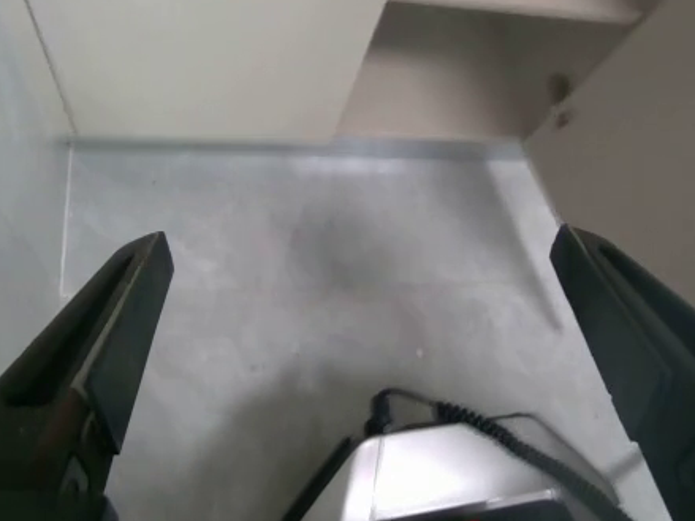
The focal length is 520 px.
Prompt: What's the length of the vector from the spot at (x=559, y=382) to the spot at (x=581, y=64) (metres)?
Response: About 0.546 m.

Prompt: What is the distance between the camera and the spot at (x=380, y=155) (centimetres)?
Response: About 102.1 cm.

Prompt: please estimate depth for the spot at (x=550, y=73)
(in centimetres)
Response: About 89.7 cm.

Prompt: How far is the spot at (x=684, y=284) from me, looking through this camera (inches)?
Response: About 28.4 in.

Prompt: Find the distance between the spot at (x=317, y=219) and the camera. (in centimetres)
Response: About 93.7 cm.

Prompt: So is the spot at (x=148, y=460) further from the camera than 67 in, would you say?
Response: No.

